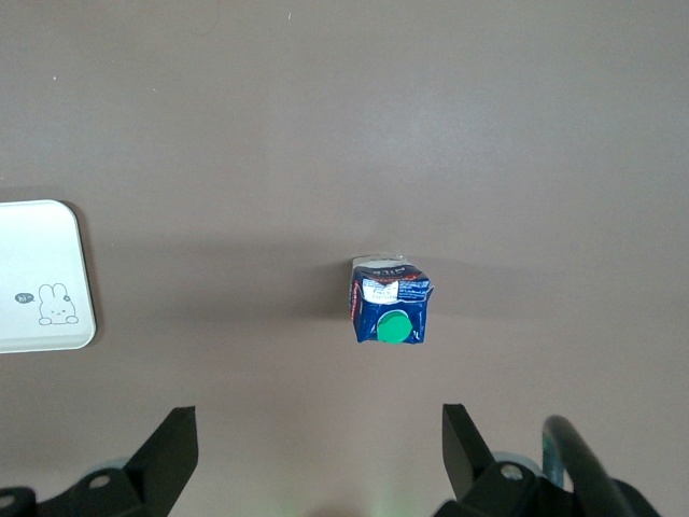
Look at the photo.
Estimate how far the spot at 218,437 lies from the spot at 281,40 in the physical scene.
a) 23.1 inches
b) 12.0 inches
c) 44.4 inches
a)
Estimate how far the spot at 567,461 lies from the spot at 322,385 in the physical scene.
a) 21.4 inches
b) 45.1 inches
a)
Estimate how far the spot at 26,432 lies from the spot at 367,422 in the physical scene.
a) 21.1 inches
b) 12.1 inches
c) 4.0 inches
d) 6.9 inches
a)
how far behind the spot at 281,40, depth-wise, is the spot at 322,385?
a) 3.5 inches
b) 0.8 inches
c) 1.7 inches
a)
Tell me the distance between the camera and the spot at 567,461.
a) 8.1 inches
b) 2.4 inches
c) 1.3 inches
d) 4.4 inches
d)
